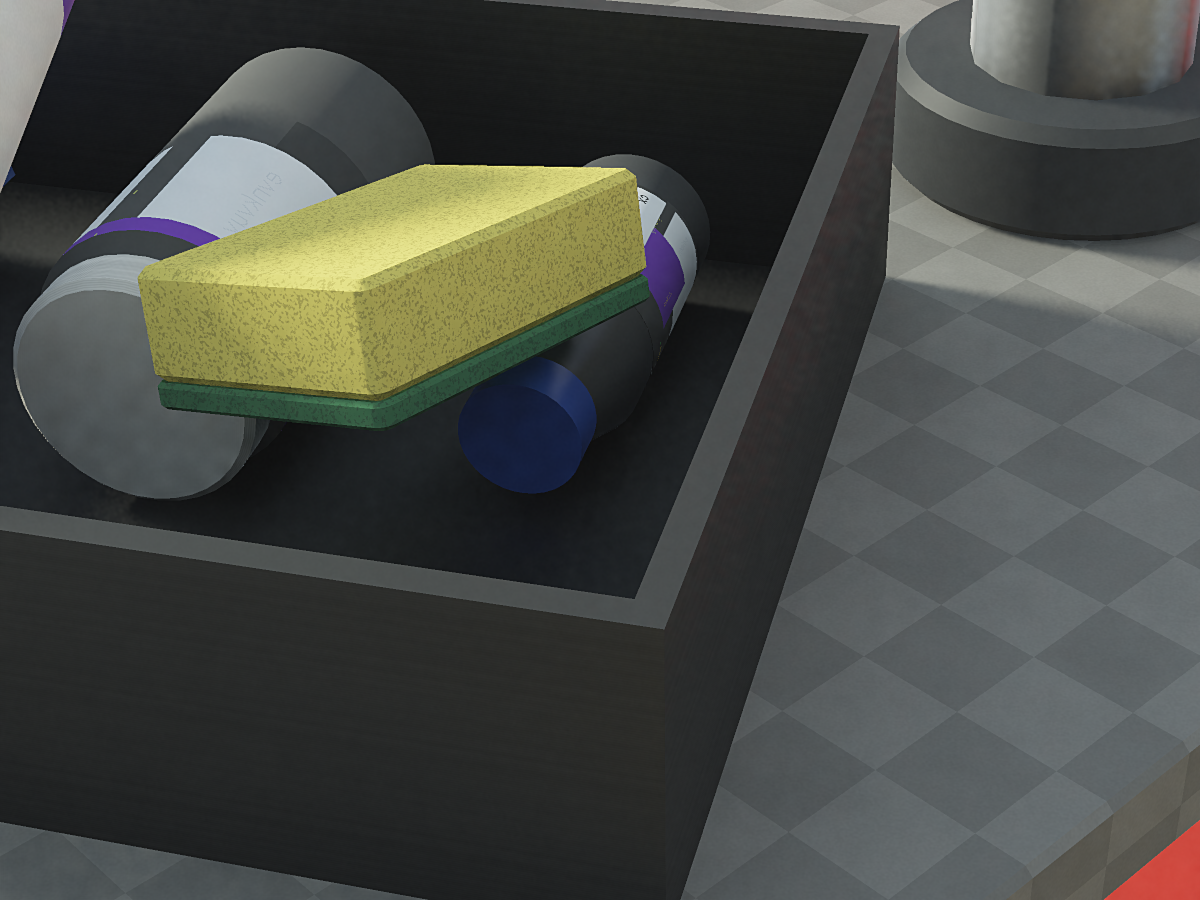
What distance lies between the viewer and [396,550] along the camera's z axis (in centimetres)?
52.9

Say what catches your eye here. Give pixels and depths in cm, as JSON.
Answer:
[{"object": "sponge", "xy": [394, 293], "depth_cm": 44.9}]

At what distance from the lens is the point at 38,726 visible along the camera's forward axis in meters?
0.44

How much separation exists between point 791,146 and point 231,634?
259 millimetres

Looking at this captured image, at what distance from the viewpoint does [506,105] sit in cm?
63.0

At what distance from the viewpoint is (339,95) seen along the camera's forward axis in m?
0.59

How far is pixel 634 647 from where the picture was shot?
39.1 centimetres

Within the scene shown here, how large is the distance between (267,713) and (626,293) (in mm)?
142

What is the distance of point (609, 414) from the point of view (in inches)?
21.38

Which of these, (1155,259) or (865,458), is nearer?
(865,458)

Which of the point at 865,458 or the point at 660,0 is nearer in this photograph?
the point at 865,458

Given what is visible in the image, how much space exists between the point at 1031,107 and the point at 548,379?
0.647 feet

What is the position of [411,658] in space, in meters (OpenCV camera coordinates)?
(-0.034, 0.037, 0.406)

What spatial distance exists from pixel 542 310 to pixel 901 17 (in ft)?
1.11

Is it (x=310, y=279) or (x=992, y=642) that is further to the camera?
(x=992, y=642)

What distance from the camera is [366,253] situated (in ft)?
1.52

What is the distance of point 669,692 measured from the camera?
39.9cm

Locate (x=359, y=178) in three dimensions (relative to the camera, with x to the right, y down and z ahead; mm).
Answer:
(-61, -68, 575)
